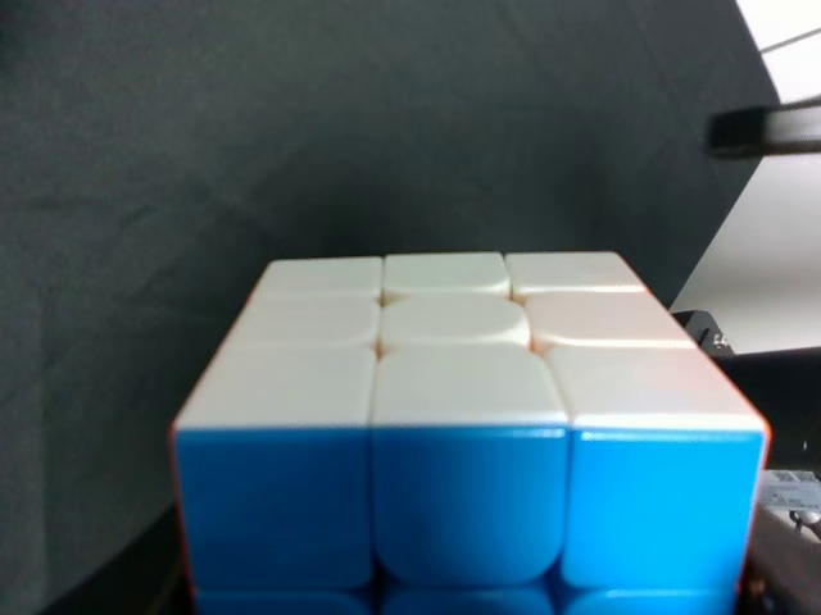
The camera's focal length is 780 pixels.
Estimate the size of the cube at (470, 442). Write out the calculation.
Real size ≈ 2.6 cm
Opposite edges: (470, 346), (470, 584)
Size in the image = 584 − 346 = 238 px
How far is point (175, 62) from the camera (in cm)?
33.2
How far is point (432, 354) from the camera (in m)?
0.090
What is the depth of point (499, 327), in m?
0.096
